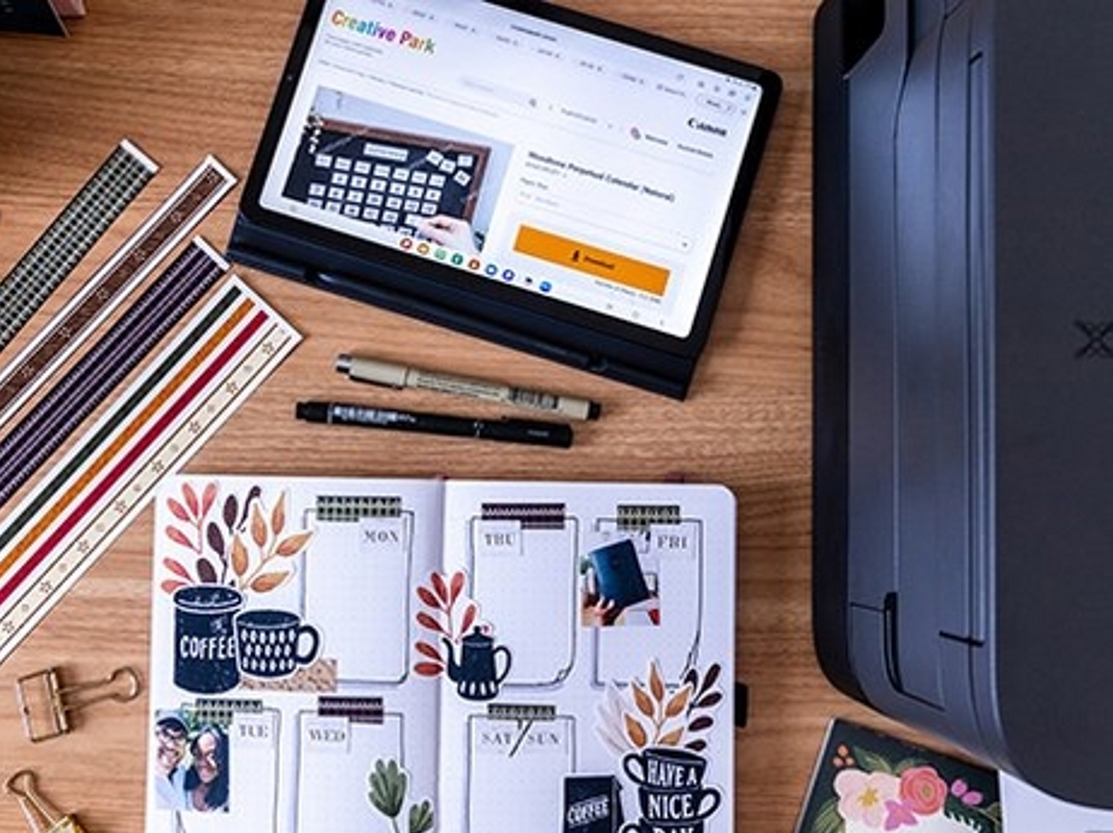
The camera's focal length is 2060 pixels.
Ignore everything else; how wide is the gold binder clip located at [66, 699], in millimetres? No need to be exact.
30
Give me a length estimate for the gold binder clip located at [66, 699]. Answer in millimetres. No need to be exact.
59
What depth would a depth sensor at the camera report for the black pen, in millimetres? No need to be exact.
1004
